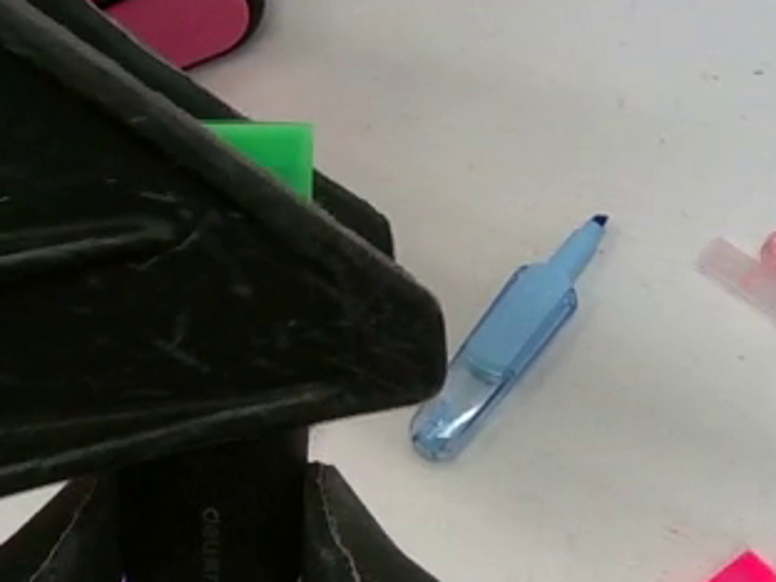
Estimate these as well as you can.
* **true width of the light blue pen (millimeters):** 26
* **the light blue pen span (millimeters):** 118
* **sensor-to-light blue pen distance (millimeters):** 370
